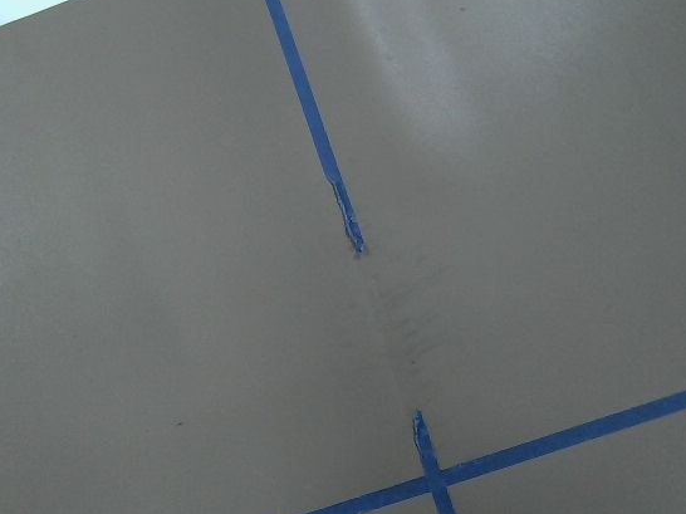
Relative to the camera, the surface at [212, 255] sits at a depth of 38.8 centimeters.
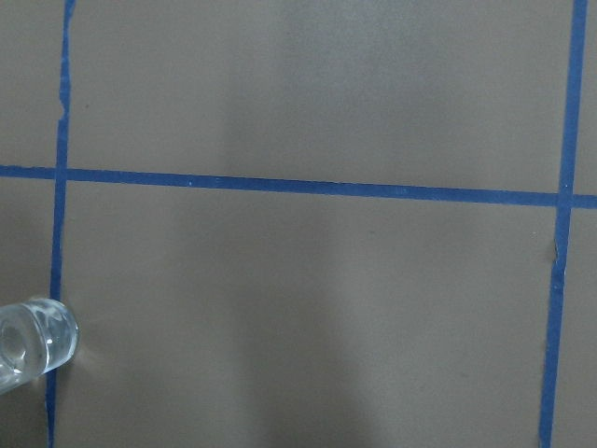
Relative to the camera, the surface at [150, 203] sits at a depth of 35.5 centimeters.
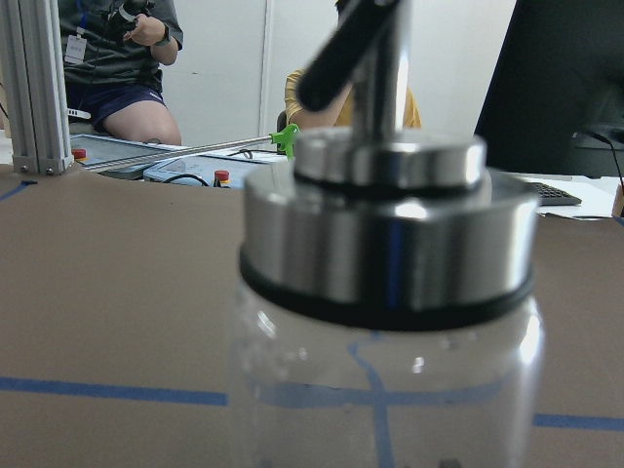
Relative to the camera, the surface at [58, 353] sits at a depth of 28.3 centimeters.
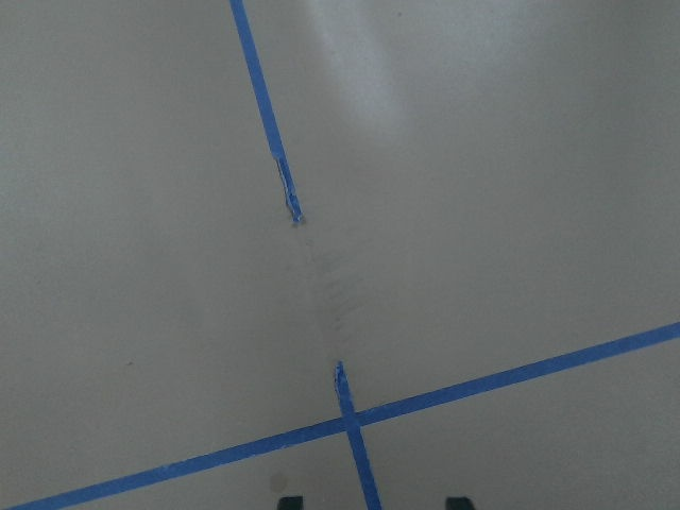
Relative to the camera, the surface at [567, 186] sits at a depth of 35.9 centimeters.
